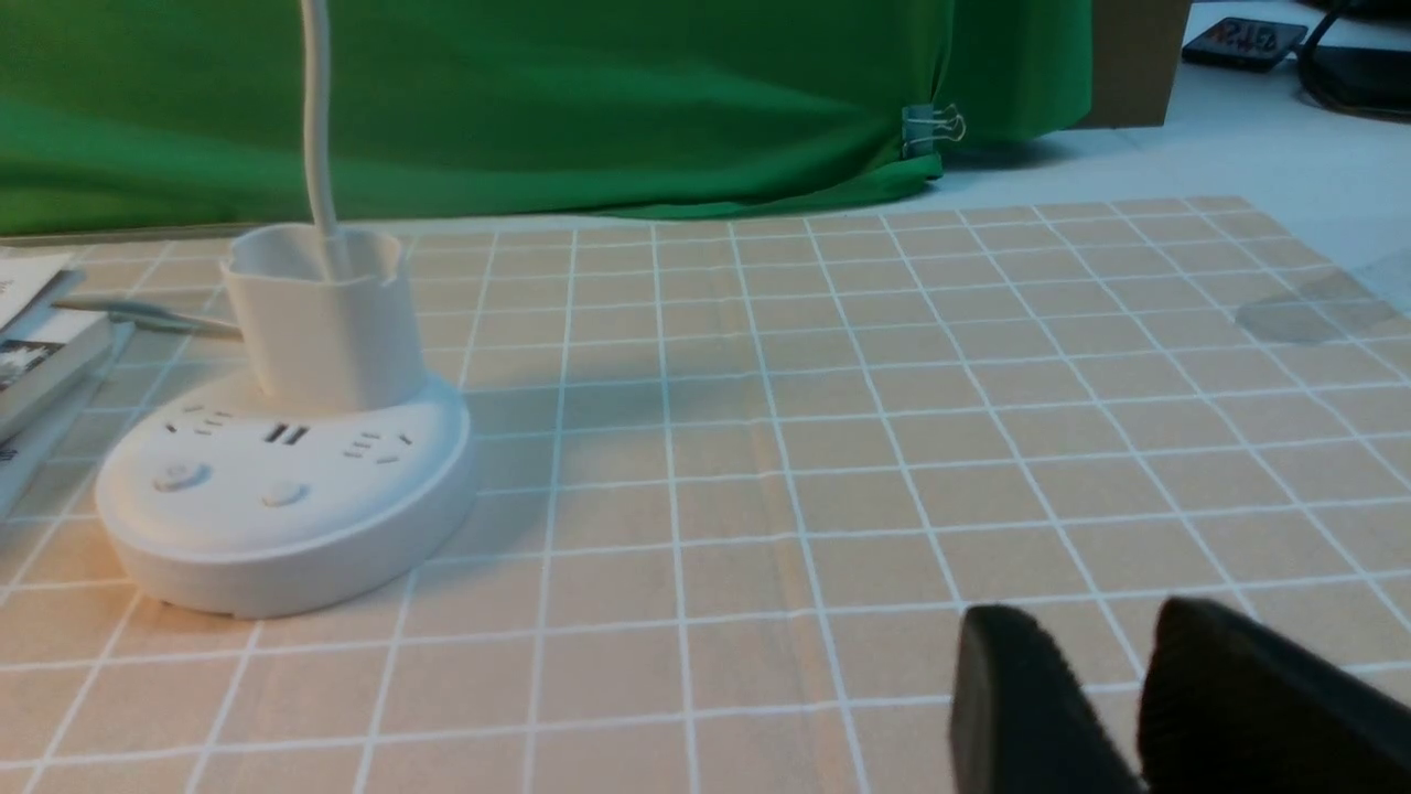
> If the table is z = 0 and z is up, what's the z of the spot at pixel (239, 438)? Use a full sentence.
Relative to the table, the height of the spot at pixel (239, 438) is 3.1 cm.
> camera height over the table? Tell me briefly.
The camera is 25.5 cm above the table.
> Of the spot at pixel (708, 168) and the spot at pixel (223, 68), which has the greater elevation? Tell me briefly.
The one that's higher is the spot at pixel (223, 68).
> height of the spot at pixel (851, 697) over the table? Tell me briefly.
The spot at pixel (851, 697) is 0.0 cm above the table.
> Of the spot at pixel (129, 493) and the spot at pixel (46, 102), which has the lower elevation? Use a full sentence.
Of the spot at pixel (129, 493) and the spot at pixel (46, 102), the spot at pixel (129, 493) is lower.
